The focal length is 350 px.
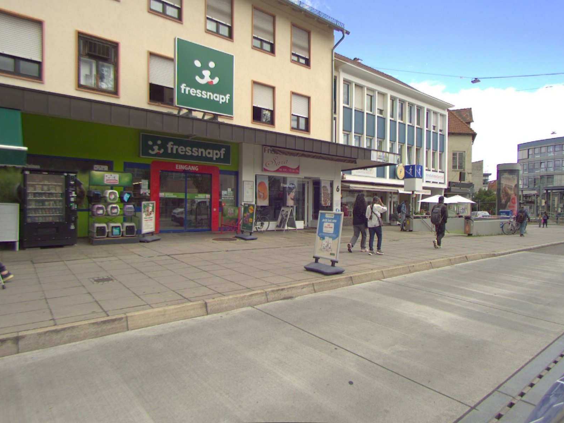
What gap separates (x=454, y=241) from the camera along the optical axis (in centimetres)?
1324

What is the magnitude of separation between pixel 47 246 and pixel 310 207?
10945 millimetres

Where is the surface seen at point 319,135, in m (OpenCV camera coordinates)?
(1.85, -3.56, 16.88)

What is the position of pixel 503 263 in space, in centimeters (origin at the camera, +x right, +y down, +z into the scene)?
(585, 133, 917)

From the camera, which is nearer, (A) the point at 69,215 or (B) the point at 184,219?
(A) the point at 69,215

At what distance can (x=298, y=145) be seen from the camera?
521 inches

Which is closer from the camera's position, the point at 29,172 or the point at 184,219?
the point at 29,172

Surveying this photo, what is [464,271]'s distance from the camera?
7.94m

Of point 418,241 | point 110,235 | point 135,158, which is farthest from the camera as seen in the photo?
point 418,241

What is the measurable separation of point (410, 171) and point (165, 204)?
541 inches

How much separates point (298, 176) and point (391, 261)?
8.22m

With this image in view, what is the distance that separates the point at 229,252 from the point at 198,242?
85.3 inches

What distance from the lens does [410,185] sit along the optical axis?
2028 cm

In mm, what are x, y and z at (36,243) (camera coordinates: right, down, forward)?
(-6069, 764, 8738)

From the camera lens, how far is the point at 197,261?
763 centimetres

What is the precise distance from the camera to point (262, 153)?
1440 centimetres

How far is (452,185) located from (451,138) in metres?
4.39

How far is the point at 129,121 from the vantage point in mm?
9552

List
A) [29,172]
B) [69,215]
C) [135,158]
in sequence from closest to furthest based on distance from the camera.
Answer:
[29,172], [69,215], [135,158]

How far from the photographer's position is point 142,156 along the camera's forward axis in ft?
38.7

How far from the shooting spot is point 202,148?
13.0m

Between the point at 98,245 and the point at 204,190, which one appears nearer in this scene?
the point at 98,245

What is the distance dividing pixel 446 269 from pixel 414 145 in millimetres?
21083
